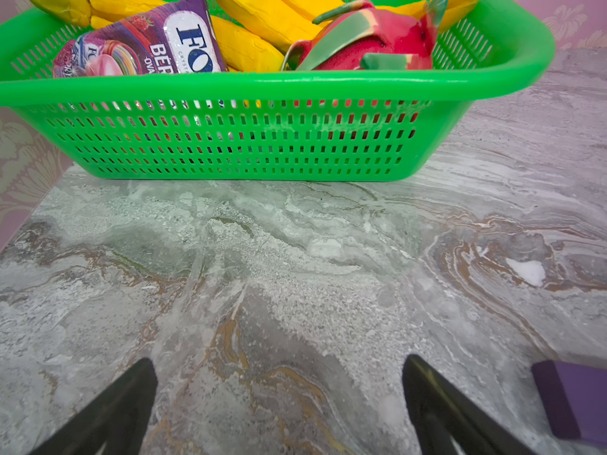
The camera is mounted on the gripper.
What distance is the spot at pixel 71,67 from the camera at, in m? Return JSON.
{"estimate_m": 0.178}
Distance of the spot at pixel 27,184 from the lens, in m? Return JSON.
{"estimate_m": 0.248}
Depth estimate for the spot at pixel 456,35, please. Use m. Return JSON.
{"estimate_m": 0.210}
